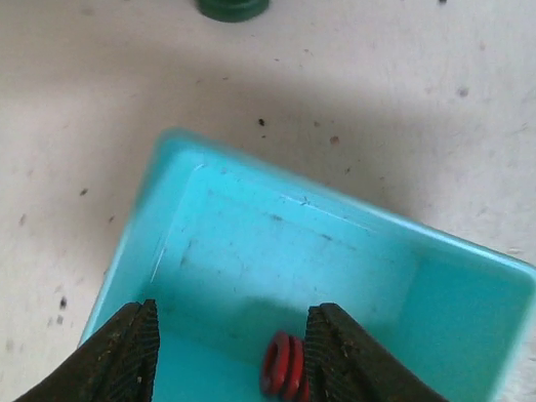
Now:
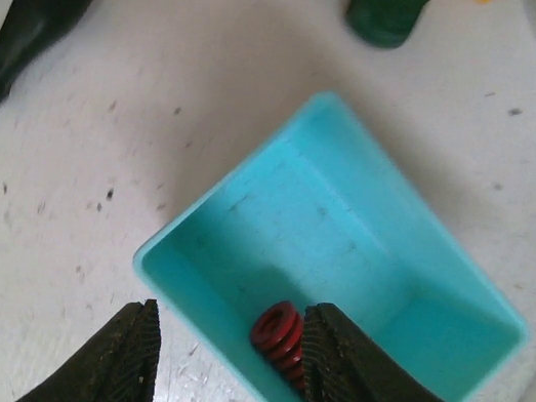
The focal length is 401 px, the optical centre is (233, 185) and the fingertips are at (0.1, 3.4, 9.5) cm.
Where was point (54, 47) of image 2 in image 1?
out of view
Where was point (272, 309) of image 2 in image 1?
[270, 344]
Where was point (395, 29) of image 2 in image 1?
out of view
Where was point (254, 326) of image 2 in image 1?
[261, 368]
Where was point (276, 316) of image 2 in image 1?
[273, 353]
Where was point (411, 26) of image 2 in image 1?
out of view
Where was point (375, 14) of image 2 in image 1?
out of view
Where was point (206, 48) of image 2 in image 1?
[80, 116]
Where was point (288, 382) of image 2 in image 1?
out of view
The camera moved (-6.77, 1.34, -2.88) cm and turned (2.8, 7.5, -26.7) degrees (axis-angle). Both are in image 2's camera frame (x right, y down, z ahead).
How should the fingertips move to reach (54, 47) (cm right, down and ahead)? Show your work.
Same point in image 1: out of view, so can't triangulate
Depth: about 21.8 cm
Right of the camera = (x - centre x) * depth / focal length = (54 - 233) * 21.8 / 401 = -9.7 cm
Down from the camera = (y - centre y) * depth / focal length = (47 - 185) * 21.8 / 401 = -7.5 cm
Offset = (right, down, depth) - fingertips = (-9.7, -7.5, 21.8) - (0.1, 3.4, 9.5) = (-9.8, -10.9, 12.3) cm
Would closing now pinch that exact spot? no
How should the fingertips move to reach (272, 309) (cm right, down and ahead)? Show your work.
Same point in image 1: (270, 344)
Lens distortion: small
Without the rotation = (270, 344) rotated by (-2.8, -7.5, 26.7) degrees = (137, 355)
Disparity in x = 137 - 272 = -135 px
Pixels from centre = 137 - 233 = -96 px
Depth = (focal length * move right - pixels from centre * move ahead) / disparity = (401 * (-6.77) - (-96) * (-2.88)) / (-135) = (-2714.77 - 276.48) / (-135) = -2991.25 / (-135) = 22.2 cm
Right of the camera = (x - centre x) * depth / focal length = (272 - 233) * 22.2 / 401 = 2.2 cm
Down from the camera = (y - centre y) * depth / focal length = (309 - 185) * 22.2 / 401 = 6.9 cm
Offset = (right, down, depth) - fingertips = (2.2, 6.9, 22.2) - (0.1, 3.4, 9.5) = (2.1, 3.5, 12.7) cm
Would closing now pinch that exact spot? no
